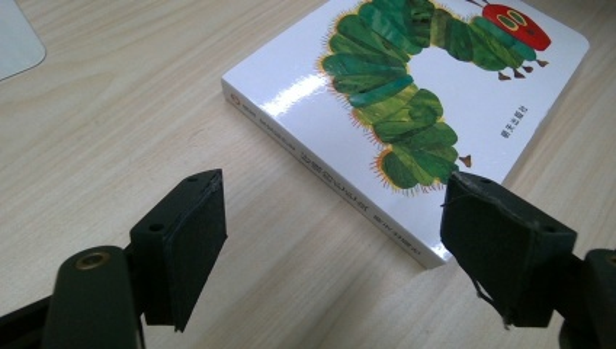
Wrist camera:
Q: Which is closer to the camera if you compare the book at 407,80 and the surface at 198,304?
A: the surface at 198,304
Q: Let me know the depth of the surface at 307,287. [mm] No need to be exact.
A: ~129 millimeters
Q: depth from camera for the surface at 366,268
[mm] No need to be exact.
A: ~134 millimeters
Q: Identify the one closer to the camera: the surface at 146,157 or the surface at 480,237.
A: the surface at 480,237
